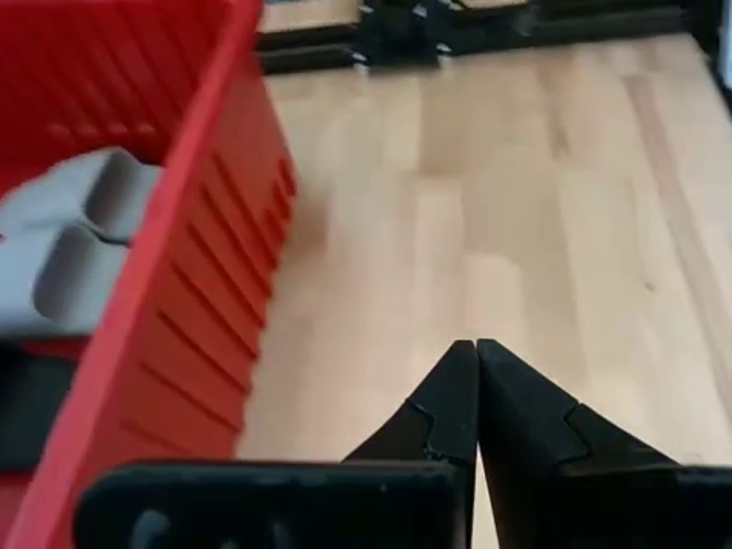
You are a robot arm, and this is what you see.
Prompt: Say the depth of the surface at (392, 138). Measure in cm. Don't use digits.
Response: fifty-seven centimetres

Prompt: Can you tell me whether the surface at (14, 389) or the surface at (321, 176) is closer to the camera?
Response: the surface at (14, 389)

Prompt: how far the surface at (165, 99) from the surface at (699, 237)
Measure in cm. Don't use digits.
Response: fifty-three centimetres

Prompt: Is the surface at (165, 99) nearer the camera than the surface at (699, 237), or is it the reverse?
Response: the surface at (699, 237)

Prompt: Estimate the camera's range to the surface at (316, 296). Measure in cm. Don't use digits.
Response: forty-seven centimetres

